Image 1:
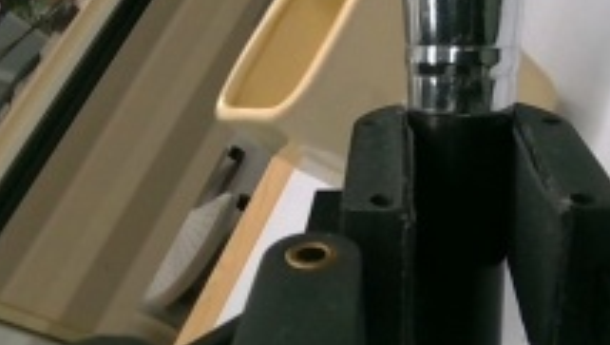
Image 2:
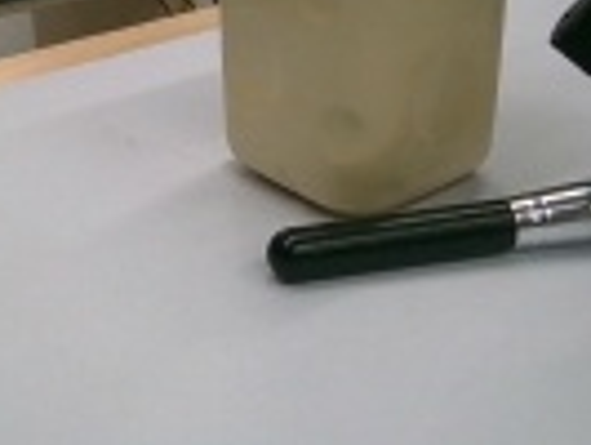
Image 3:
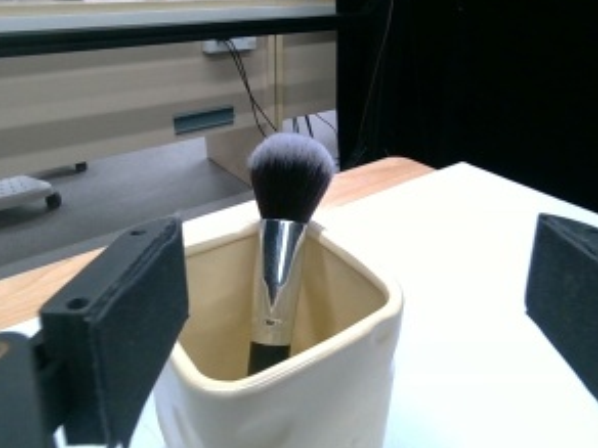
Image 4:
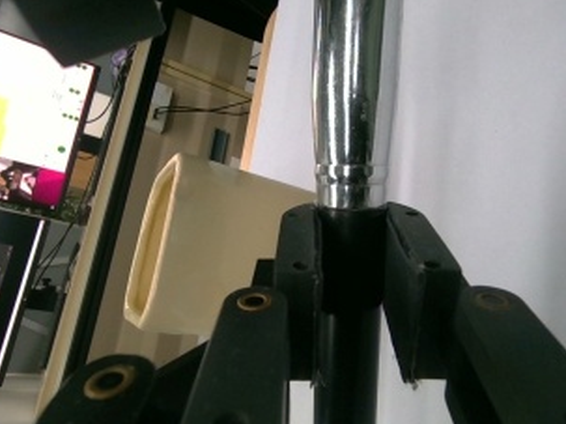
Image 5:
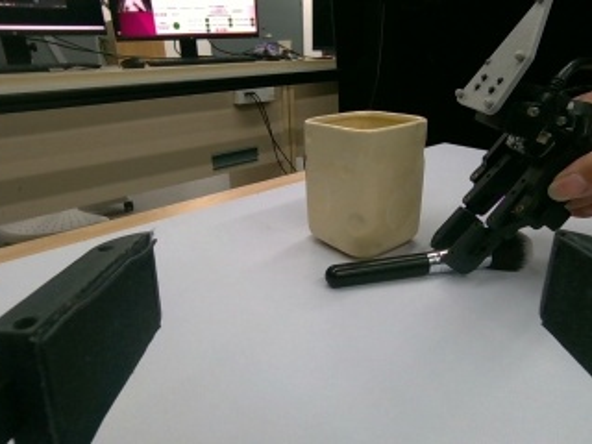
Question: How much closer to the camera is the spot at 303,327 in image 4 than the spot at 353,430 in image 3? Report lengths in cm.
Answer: 9 cm

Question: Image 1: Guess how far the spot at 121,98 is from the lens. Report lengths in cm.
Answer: 141 cm

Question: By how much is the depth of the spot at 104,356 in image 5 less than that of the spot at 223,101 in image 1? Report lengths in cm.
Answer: 18 cm

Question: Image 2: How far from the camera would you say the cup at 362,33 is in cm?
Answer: 30 cm

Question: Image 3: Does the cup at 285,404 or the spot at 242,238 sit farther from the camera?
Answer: the spot at 242,238

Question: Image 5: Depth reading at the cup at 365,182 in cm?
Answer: 30 cm

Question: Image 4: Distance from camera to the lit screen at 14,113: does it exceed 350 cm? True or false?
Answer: false

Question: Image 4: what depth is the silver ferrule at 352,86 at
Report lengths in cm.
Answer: 9 cm

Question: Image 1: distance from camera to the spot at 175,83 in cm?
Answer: 146 cm

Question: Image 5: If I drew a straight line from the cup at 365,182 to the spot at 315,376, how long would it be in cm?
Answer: 15 cm

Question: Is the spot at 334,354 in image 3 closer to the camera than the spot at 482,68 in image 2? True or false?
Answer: true

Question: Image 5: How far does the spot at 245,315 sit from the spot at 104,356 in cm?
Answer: 21 cm

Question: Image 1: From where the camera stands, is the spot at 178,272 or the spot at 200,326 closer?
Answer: the spot at 200,326

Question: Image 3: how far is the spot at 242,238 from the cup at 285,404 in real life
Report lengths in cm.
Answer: 8 cm

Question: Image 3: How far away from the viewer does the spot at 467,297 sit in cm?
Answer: 32 cm

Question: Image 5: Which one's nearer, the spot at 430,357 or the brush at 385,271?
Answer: the spot at 430,357

